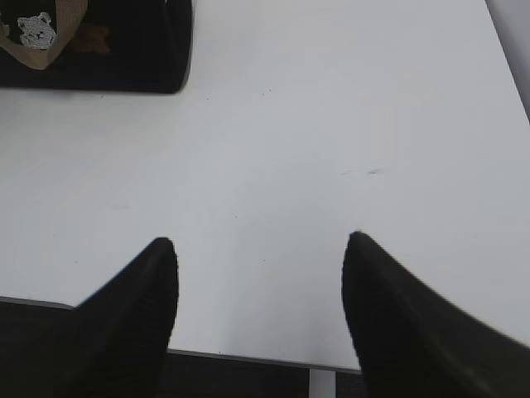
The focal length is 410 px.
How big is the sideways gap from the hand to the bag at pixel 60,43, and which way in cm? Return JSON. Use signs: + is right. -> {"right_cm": -17.6}
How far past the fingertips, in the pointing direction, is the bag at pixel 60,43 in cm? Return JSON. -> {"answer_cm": 29.2}
